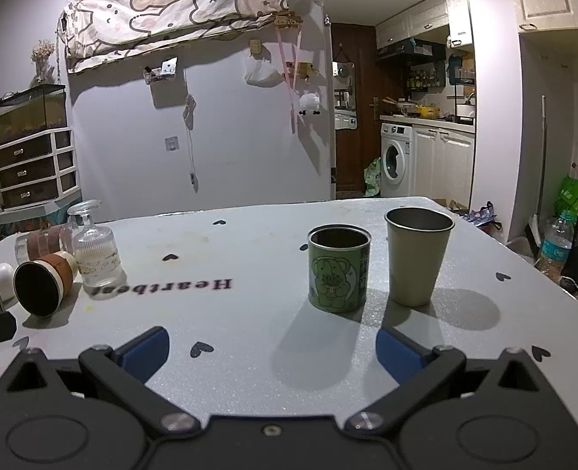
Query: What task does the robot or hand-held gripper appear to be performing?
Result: It appears to be handling or arranging the cups on the table.
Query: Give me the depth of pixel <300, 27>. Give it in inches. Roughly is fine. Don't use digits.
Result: forty-three inches
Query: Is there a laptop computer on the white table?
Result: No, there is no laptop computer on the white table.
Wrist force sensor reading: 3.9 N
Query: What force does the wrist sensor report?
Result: 3.9 N
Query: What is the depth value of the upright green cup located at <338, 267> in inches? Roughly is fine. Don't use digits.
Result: thirteen inches
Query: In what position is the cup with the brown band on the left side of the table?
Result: Lying on its side
